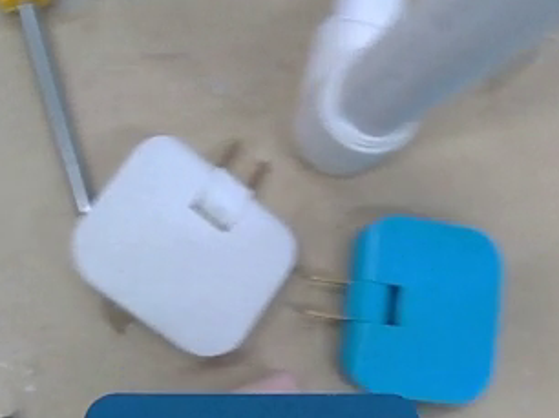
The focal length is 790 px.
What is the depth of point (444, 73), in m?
0.189
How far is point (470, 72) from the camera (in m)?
0.185
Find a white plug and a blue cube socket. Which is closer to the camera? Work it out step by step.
White plug: at (183, 249), depth: about 25.3 cm
Blue cube socket: at (421, 307), depth: about 28.0 cm
Compare the depths: 25.3 < 28.0
Closer: white plug
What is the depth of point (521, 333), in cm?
30.8
